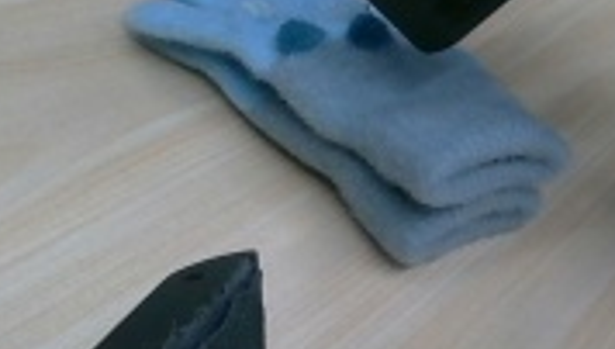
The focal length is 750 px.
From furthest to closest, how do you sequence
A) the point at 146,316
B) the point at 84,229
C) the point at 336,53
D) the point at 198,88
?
the point at 198,88, the point at 336,53, the point at 84,229, the point at 146,316

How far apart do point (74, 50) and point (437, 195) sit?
11.6 centimetres

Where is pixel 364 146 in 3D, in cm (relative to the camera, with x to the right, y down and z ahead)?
(1.5, -0.7, 19.6)

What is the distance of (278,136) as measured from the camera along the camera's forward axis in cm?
21.6

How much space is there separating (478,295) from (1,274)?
0.113 m

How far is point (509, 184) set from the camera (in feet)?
0.669

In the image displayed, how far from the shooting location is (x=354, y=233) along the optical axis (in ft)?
0.675

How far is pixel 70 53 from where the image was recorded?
235 mm

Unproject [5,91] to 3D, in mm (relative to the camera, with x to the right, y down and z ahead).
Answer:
(-77, -21, 218)

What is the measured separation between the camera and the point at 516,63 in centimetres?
28.9

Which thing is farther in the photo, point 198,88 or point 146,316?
point 198,88

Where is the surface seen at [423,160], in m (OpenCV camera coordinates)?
(0.029, -0.003, 0.186)

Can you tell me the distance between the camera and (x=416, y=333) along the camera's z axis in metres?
0.184

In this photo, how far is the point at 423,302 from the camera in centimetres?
19.2

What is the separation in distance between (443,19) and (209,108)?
7.7 centimetres

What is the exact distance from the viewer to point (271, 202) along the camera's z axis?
208 millimetres

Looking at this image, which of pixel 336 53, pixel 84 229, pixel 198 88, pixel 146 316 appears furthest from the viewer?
pixel 198 88

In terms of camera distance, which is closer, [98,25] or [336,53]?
[336,53]

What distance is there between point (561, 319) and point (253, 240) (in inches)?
3.37

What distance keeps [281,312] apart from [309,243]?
2.4cm

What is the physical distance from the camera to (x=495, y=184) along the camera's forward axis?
19.9 centimetres

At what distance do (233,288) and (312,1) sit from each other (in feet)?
0.564

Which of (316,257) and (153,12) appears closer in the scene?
(316,257)
